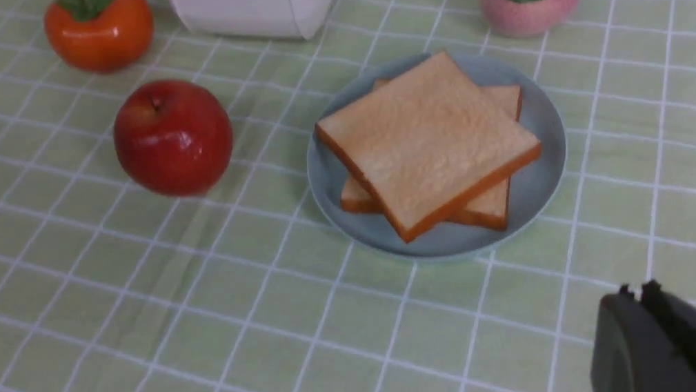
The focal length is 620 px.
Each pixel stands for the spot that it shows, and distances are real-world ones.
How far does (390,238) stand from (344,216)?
1.55 inches

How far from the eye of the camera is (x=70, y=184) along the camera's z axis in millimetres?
518

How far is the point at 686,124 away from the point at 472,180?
16.9cm

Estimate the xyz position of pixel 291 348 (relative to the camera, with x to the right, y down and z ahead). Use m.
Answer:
(-0.035, 0.096, 0.398)

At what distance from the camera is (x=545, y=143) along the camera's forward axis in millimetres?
438

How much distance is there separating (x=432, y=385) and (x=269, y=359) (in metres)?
0.104

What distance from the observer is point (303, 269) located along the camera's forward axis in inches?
16.91

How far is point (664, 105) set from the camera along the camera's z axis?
0.447m

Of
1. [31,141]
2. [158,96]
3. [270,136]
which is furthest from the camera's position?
[31,141]

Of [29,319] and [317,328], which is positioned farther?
[29,319]

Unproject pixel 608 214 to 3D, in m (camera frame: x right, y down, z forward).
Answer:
(0.173, 0.012, 0.406)

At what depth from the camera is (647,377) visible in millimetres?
82

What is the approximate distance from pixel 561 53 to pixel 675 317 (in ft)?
1.455

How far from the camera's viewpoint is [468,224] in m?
0.420

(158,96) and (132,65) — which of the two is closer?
(158,96)

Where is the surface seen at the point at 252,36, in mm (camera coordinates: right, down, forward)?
(-83, -140, 556)

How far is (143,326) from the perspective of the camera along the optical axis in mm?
429

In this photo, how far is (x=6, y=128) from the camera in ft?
1.879

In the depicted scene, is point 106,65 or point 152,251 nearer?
point 152,251

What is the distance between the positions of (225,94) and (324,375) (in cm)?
26.9

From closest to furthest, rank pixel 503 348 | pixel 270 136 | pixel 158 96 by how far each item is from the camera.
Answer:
1. pixel 503 348
2. pixel 158 96
3. pixel 270 136

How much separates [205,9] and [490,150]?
0.276 meters

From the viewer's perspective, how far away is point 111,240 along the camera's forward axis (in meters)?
0.477
